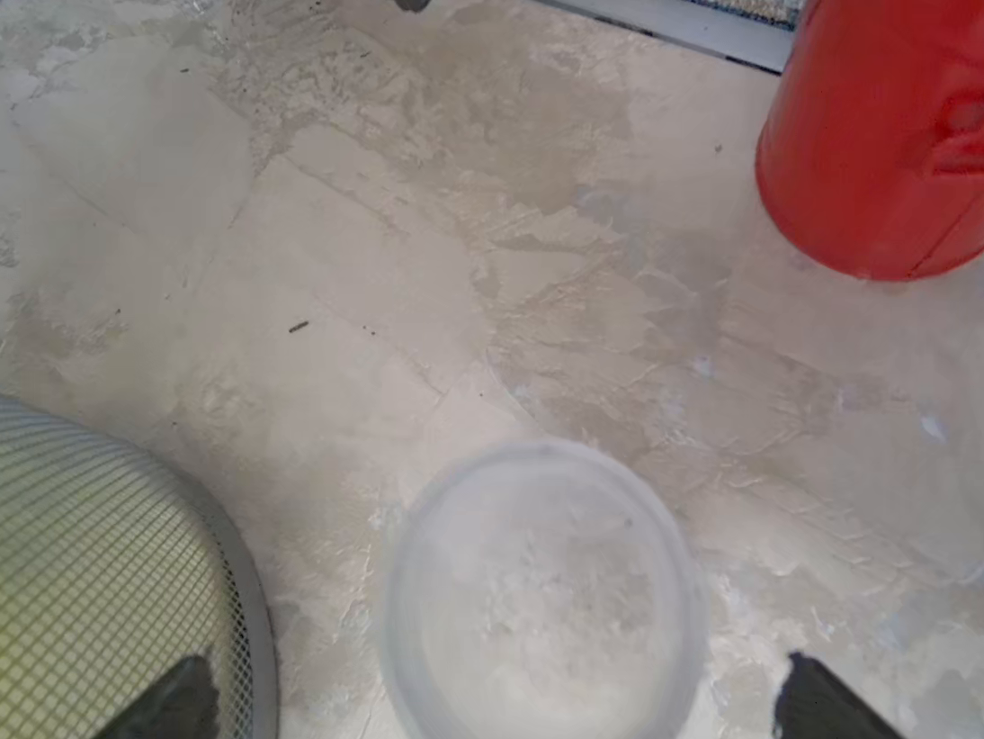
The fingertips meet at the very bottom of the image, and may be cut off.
Am I to the right of the red cup at pixel 955,84, meaning I should slide left? True or false?

false

Let me know the depth of the red cup at pixel 955,84. Give it in millimeters. A rough figure will do.

146 millimetres

